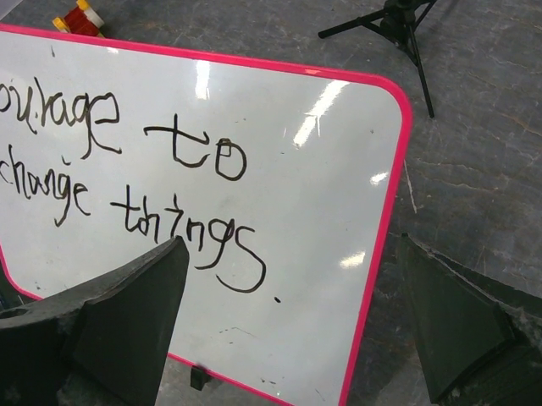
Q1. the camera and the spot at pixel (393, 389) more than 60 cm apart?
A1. no

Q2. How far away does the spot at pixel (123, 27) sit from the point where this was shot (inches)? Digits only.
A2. 23.4

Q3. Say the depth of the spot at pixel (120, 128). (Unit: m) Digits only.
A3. 0.297

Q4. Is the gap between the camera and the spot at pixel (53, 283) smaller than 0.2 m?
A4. no

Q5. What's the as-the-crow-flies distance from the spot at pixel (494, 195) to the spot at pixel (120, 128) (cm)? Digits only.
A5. 36.3

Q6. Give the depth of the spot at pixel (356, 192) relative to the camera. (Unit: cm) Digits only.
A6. 23.3

